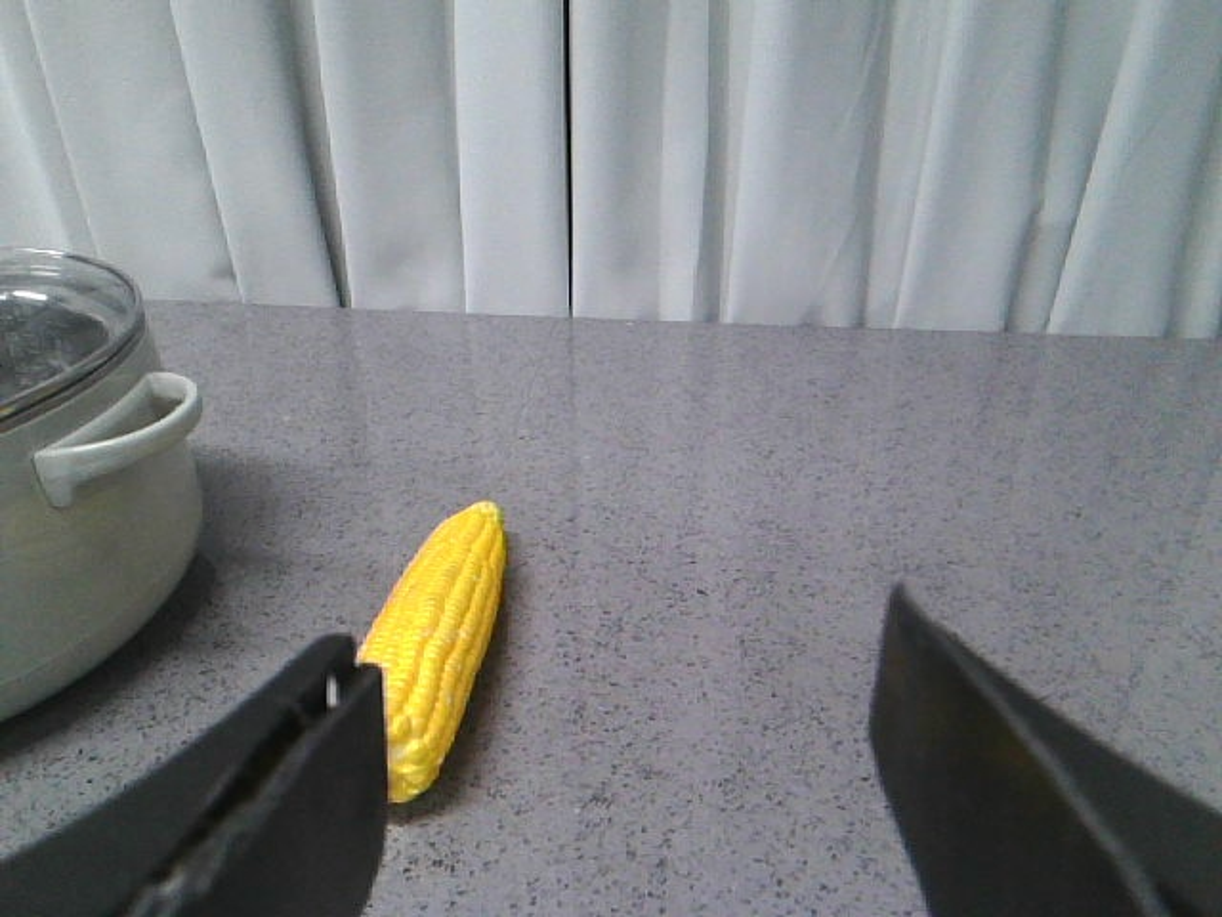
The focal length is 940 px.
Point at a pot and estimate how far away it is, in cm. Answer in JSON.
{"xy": [100, 486], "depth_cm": 37.0}
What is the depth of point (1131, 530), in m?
0.523
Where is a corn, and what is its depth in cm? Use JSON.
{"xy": [430, 631], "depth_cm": 37.3}
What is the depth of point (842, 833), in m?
0.348
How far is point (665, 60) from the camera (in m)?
0.684
